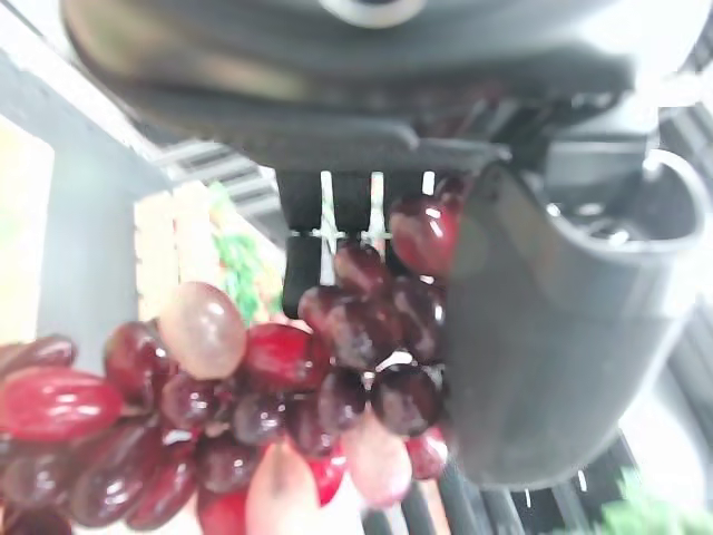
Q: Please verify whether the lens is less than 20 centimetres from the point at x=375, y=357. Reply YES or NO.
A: YES
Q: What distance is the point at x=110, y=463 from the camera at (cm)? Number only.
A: 8.8
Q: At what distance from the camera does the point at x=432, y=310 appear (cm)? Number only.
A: 8.7
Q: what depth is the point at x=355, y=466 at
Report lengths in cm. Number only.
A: 10.6
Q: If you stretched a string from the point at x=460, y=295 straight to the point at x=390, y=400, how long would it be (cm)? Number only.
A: 3.6
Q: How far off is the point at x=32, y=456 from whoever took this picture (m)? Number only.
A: 0.086
